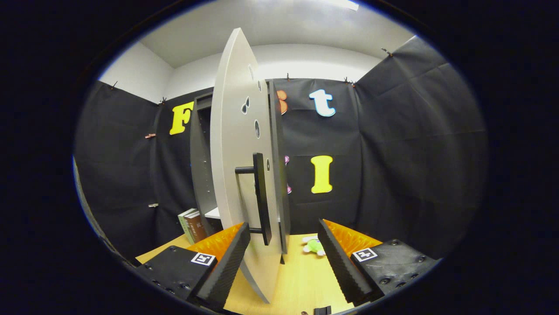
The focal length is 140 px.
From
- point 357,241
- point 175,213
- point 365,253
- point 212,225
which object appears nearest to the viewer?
point 365,253

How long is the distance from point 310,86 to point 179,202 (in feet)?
5.150

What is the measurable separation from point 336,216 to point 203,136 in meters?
1.057

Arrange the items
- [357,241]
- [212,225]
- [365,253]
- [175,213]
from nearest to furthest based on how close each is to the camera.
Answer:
[365,253]
[357,241]
[212,225]
[175,213]

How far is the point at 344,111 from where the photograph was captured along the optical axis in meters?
0.989

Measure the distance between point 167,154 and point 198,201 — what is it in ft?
2.804

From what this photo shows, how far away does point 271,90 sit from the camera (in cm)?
48.2

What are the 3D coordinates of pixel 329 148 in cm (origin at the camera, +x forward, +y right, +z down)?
(98.0, 33.2, -11.7)

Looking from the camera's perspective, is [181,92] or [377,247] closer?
[377,247]

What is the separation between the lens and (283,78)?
3.425ft

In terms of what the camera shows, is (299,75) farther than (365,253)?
Yes

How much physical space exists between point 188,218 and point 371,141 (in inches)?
52.30

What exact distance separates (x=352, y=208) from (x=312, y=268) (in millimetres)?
656

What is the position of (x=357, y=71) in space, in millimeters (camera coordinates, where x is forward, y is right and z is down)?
(1024, 761, -1078)

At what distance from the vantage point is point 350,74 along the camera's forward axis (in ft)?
3.348

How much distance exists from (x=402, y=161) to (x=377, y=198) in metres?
0.390

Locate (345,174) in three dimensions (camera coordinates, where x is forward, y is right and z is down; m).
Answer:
(0.976, 0.456, 0.093)

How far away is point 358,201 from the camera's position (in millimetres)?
970

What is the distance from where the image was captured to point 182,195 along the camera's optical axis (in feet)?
3.174

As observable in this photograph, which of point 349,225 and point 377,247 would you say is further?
point 349,225

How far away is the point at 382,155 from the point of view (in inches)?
32.51

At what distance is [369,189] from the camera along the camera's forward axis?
3.025 feet

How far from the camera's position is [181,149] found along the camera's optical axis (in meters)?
0.989
